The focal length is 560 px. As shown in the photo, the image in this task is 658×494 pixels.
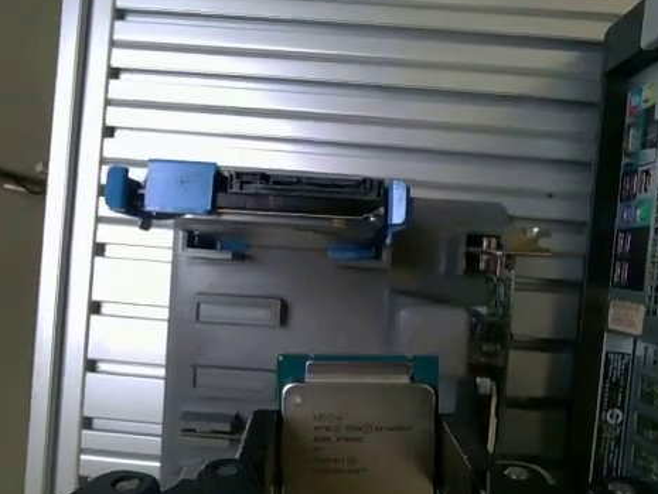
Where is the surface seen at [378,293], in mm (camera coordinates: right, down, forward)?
(32, 30, 358)

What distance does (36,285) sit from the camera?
118.1cm

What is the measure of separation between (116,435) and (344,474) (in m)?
0.280

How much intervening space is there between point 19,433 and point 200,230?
1157 millimetres

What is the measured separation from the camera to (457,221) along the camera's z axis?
36.1 centimetres

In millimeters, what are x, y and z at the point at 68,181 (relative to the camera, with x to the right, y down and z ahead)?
(-175, -44, 369)

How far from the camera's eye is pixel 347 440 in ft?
0.444

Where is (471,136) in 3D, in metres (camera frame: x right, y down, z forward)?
(0.094, -0.072, 0.372)

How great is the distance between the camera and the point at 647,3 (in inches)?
12.26

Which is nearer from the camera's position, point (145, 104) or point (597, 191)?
point (597, 191)

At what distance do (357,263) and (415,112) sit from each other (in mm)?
109

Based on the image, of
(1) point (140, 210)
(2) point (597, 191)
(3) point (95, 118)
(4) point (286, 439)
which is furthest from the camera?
(3) point (95, 118)

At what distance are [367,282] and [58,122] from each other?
23.1 cm

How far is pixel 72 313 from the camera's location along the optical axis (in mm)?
366

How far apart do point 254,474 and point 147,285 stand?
28.6 centimetres

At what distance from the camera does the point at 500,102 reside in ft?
1.221

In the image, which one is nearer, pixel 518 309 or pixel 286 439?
pixel 286 439

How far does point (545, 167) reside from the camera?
0.371m

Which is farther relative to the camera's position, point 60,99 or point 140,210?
point 60,99

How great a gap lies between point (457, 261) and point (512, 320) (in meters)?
0.072

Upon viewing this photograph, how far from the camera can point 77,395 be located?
0.363 meters

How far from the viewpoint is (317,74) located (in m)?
0.373

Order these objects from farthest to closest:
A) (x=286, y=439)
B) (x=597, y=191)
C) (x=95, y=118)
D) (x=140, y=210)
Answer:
(x=95, y=118)
(x=597, y=191)
(x=140, y=210)
(x=286, y=439)
